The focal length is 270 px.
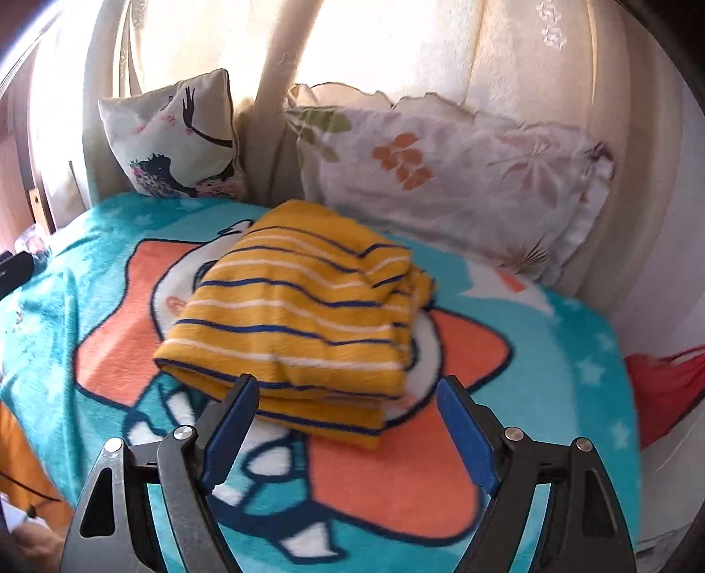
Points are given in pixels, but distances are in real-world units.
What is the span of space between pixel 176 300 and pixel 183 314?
0.07 meters

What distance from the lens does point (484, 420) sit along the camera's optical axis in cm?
7.6

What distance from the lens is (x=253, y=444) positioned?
178 mm

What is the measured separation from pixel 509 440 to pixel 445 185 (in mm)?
324

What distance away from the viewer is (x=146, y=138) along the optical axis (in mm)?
306

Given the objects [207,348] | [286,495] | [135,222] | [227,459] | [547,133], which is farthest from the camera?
[135,222]

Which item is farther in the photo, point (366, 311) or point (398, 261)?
point (398, 261)

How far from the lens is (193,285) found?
0.945ft

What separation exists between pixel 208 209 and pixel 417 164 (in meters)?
0.36

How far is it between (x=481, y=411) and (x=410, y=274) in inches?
8.83

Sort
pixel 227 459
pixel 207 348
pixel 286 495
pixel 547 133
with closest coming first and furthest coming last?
pixel 227 459 → pixel 286 495 → pixel 207 348 → pixel 547 133

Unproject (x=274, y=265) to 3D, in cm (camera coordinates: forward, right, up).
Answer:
(22.5, -6.2, 3.2)

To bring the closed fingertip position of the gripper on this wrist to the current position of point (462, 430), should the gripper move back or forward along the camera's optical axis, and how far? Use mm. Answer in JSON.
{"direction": "back", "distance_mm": 46}

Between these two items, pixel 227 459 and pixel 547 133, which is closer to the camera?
pixel 227 459

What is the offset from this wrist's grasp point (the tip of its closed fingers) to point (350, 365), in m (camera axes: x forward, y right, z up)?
(0.037, 0.000, -0.003)

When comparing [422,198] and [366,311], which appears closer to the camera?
[366,311]

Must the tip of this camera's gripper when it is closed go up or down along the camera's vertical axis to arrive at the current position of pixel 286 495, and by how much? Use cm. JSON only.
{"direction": "down", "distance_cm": 10.2}

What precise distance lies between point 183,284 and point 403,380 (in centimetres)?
27.5

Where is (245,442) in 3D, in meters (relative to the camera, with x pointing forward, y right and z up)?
(0.179, -0.079, -0.108)

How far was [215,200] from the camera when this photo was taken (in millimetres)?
439

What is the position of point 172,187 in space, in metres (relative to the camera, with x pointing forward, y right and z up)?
(0.410, -0.340, 0.223)

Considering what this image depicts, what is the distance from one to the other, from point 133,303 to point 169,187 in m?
0.28

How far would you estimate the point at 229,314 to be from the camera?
21.3 centimetres

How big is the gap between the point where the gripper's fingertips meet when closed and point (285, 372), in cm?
6.8

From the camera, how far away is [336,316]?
208 mm

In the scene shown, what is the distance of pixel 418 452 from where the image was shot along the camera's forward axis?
18.9 cm

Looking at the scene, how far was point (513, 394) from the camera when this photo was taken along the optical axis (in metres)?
0.23
